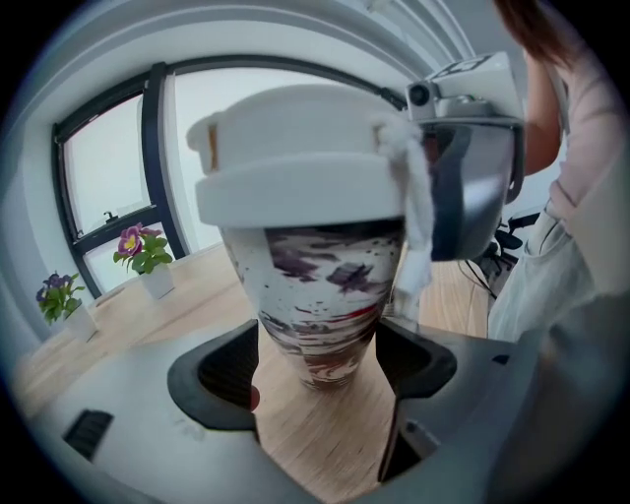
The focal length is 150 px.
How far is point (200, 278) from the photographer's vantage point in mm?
284

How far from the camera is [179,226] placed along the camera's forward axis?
0.679 metres

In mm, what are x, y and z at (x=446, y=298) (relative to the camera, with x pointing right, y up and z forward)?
(222, -84, 202)

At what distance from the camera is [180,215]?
686mm

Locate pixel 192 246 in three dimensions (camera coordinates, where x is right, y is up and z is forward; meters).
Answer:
(-0.798, 0.023, 0.784)

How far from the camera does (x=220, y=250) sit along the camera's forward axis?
0.422 meters

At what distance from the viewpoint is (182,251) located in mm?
688

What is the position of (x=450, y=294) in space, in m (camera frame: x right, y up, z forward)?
(0.239, -0.081, 0.208)

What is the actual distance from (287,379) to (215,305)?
6.74 inches

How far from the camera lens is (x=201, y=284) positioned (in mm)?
260

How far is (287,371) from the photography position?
0.424ft

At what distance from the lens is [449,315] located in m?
0.171

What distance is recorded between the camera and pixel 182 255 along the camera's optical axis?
692 millimetres
